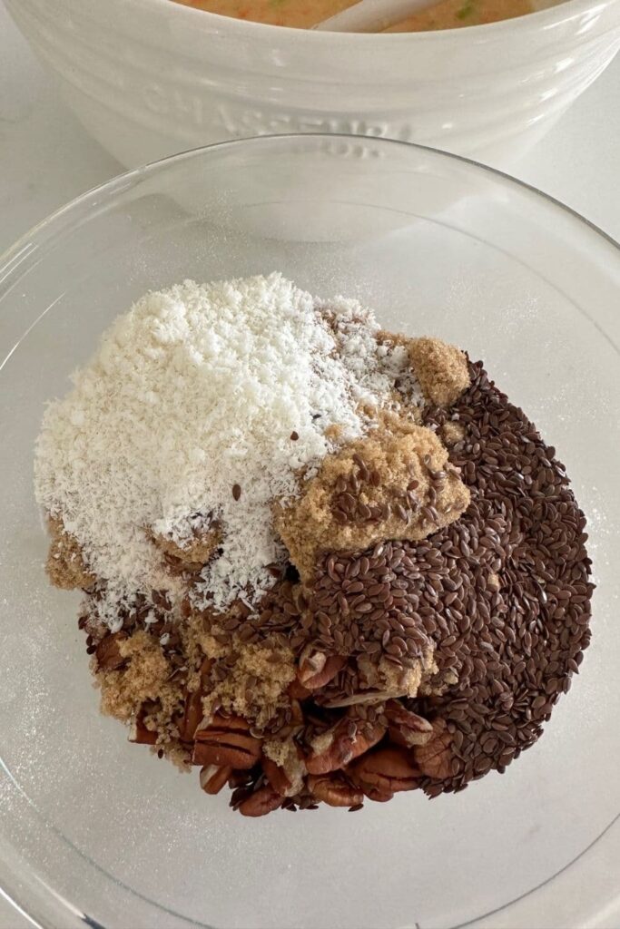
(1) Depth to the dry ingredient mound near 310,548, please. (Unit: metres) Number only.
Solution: 0.387
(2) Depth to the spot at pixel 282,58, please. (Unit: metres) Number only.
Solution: 0.353
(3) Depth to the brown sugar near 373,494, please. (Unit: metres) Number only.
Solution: 0.383
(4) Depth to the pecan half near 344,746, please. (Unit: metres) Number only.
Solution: 0.388
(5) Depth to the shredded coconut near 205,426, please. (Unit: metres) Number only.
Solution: 0.389
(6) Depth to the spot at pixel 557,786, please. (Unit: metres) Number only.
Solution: 0.416
